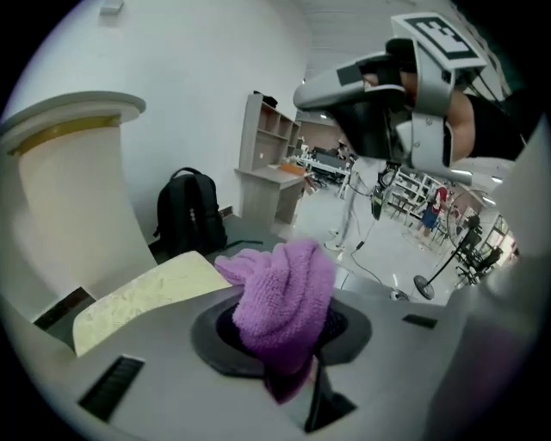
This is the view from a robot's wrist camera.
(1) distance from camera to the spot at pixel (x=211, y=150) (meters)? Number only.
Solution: 0.75
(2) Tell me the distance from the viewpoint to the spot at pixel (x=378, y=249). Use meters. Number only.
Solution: 1.63
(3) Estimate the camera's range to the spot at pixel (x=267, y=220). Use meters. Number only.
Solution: 1.15
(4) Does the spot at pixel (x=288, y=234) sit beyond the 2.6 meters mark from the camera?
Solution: No
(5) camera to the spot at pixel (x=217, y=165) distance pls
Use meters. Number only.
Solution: 0.85
